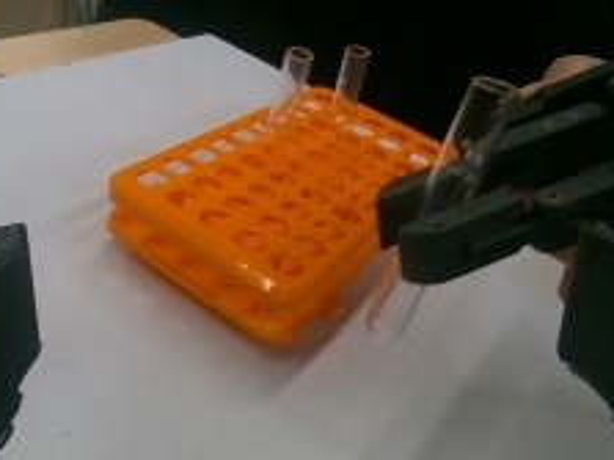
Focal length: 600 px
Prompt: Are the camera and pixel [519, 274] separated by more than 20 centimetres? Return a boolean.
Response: True

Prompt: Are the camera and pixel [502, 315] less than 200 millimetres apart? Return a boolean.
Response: False

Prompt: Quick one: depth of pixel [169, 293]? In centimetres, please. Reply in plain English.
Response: The range from the camera to pixel [169, 293] is 32 centimetres.

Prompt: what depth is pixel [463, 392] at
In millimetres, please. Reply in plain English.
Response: The estimated depth of pixel [463, 392] from the camera is 333 millimetres.

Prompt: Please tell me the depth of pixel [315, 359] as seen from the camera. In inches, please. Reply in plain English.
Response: The range from the camera to pixel [315, 359] is 13 inches.

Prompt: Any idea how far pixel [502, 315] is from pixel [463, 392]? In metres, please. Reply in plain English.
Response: The 3D distance between pixel [502, 315] and pixel [463, 392] comes to 0.08 metres.

